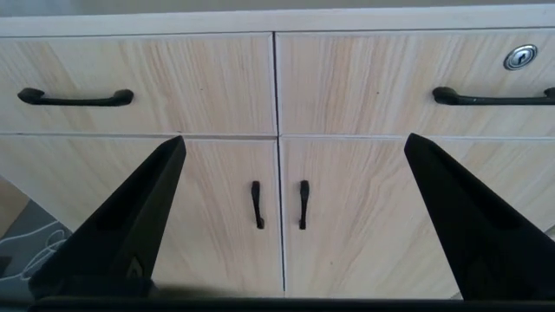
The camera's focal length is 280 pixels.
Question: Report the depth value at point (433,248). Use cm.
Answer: approximately 66.9 cm

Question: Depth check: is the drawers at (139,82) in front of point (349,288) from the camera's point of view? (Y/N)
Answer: Y

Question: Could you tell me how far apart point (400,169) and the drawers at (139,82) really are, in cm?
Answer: approximately 39.0 cm

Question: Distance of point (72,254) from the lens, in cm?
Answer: approximately 6.5 cm

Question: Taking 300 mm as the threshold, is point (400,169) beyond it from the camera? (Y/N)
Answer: Y

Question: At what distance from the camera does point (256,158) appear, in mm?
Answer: approximately 414 mm

